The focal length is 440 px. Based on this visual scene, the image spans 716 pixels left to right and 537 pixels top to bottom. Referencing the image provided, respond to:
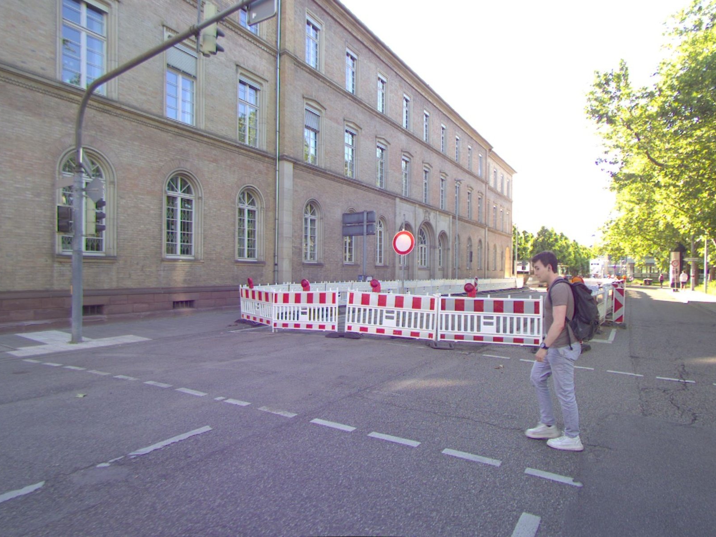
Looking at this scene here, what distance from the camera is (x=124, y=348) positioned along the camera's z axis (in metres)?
8.71

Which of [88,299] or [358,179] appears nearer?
[88,299]

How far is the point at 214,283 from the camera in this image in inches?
615

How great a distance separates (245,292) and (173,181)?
461cm

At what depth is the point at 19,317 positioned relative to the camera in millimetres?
10488

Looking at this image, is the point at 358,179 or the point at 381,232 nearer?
the point at 358,179

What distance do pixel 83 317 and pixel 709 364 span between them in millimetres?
14082

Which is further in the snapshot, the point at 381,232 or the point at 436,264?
the point at 436,264

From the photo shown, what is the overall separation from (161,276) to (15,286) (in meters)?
3.86

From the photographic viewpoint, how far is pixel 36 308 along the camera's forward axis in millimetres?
10780

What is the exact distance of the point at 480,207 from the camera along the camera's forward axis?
140 ft

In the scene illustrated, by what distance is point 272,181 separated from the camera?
59.0ft

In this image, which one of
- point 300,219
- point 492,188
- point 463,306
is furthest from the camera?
point 492,188

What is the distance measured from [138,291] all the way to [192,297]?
1979mm

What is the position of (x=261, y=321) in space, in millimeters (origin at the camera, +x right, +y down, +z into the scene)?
(-2890, 1527, 13174)

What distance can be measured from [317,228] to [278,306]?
6.41 m

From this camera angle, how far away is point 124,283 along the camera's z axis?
501 inches

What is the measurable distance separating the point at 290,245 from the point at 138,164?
6832mm

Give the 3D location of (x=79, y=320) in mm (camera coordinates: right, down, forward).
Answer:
(-7346, 1328, 11612)

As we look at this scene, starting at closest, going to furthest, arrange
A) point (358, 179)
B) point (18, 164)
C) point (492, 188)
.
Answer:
point (18, 164)
point (358, 179)
point (492, 188)

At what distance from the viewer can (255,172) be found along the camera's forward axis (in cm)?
1729

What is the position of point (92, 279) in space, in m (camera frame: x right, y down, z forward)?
(-7.24, 0.29, 12.02)

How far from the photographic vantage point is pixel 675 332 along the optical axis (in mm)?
11909
